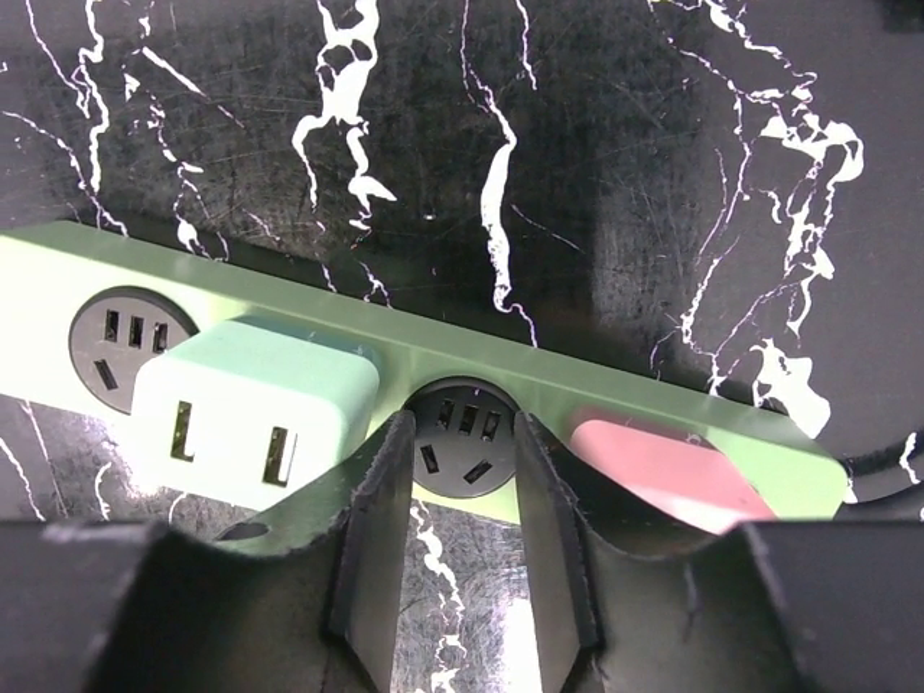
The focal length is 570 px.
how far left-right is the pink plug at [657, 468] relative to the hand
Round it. Right by 5cm
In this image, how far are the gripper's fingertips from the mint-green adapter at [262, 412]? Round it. ~6cm
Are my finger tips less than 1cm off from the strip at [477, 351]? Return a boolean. False
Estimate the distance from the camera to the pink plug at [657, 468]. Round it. ~13cm
